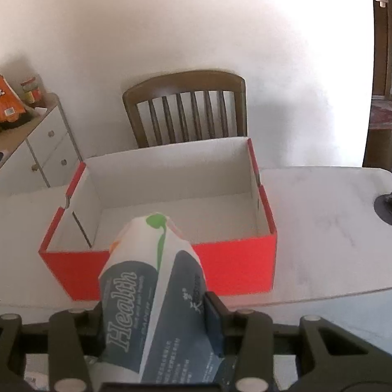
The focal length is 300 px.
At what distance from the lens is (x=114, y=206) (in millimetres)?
550

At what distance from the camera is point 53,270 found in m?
0.353

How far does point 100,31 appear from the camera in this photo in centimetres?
98.1

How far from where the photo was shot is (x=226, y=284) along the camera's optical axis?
36.0 cm

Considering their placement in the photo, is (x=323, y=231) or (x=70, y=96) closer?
(x=323, y=231)

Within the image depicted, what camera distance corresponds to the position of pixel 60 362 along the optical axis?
58mm

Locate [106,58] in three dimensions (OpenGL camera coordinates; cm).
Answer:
(-32.1, 53.0, -105.2)

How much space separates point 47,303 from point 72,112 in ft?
3.240

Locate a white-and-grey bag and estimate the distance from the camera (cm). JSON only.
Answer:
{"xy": [152, 299], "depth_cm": 10.6}

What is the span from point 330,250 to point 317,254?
0.023 metres

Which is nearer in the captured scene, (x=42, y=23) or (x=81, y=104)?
(x=42, y=23)

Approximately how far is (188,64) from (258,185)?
2.762 ft

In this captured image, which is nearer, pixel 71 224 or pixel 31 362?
pixel 31 362

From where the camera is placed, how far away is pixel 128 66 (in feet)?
3.538

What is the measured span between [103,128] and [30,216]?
74.3 centimetres

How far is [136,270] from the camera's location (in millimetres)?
112

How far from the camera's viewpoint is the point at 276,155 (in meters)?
1.310

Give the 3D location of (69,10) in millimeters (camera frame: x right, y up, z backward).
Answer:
(-440, 700, -918)
